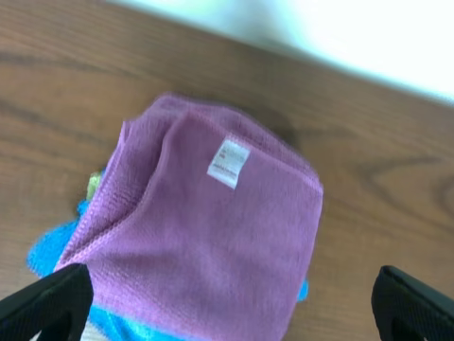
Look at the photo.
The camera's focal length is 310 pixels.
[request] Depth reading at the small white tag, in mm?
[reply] 202 mm
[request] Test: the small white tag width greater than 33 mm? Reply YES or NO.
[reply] NO
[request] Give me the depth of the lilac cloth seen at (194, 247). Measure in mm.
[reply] 189 mm
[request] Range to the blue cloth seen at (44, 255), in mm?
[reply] 176 mm
